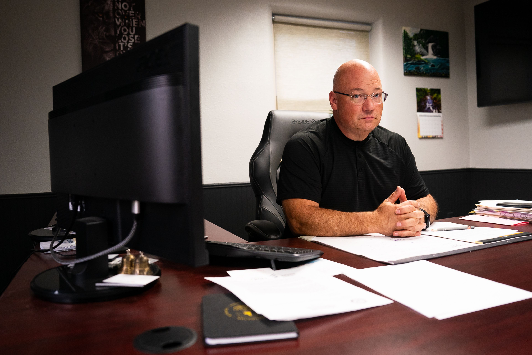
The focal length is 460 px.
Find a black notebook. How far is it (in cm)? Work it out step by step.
Location: (239, 323)
Opposite edges: (201, 312), (297, 336)
Apparent span = sqrt((297 - 201)^2 + (336 - 312)^2) = 99 px
Actual span: about 12.7 cm
Depth = focal length * actual span / apparent span = 460 * 12.7 / 99 = 59.0 cm
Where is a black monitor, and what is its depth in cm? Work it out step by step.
Location: (134, 149)
Opposite edges: (91, 281), (136, 47)
Apparent span = sqrt((136 - 91)^2 + (281 - 47)^2) = 238 px
Actual span: about 35.7 cm
Depth = focal length * actual span / apparent span = 460 * 35.7 / 238 = 69.0 cm
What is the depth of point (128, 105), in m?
0.689
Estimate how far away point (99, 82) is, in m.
0.768
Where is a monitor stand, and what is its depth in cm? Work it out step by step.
Location: (85, 271)
Opposite edges: (40, 298), (153, 264)
Apparent span = sqrt((153 - 40)^2 + (298 - 264)^2) = 118 px
Actual span: about 19.4 cm
Depth = focal length * actual span / apparent span = 460 * 19.4 / 118 = 75.6 cm
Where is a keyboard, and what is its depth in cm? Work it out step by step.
Location: (261, 251)
Opposite edges: (207, 247), (321, 255)
Apparent span = sqrt((321 - 207)^2 + (255 - 247)^2) = 114 px
Actual span: about 21.1 cm
Depth = focal length * actual span / apparent span = 460 * 21.1 / 114 = 85.1 cm
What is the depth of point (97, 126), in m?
0.752
